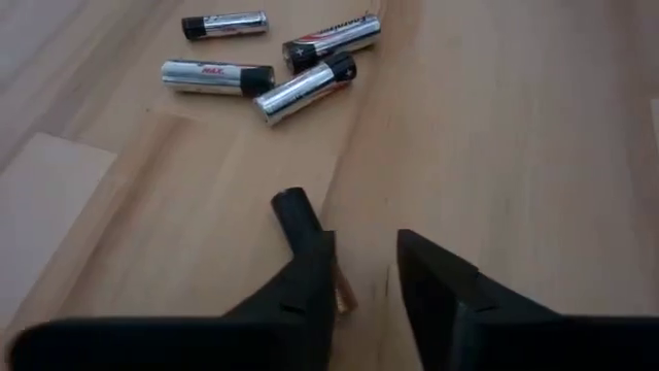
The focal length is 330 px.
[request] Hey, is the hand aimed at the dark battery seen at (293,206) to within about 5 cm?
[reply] Yes.
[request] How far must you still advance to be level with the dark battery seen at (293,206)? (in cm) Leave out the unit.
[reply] 2.0
